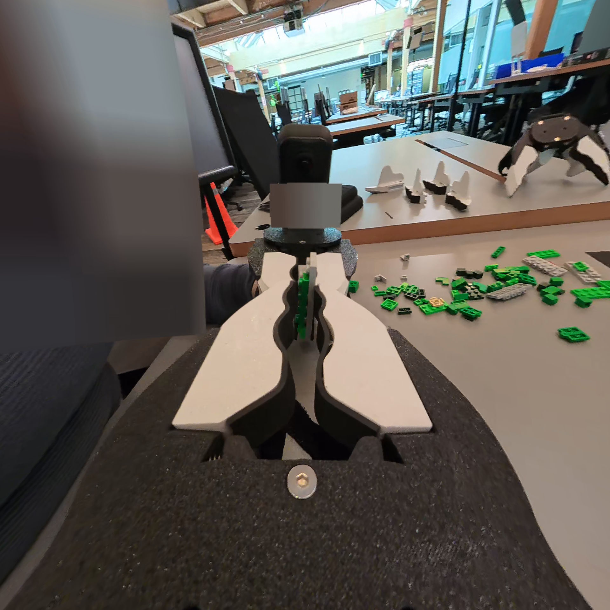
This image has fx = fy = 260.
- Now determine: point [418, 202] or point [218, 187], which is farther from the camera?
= point [218, 187]
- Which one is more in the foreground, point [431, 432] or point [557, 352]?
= point [431, 432]
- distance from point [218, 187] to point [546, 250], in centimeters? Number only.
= 384.7
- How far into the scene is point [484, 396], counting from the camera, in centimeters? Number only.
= 21.8
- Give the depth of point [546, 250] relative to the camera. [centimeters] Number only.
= 37.3
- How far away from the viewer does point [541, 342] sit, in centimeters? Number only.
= 25.1
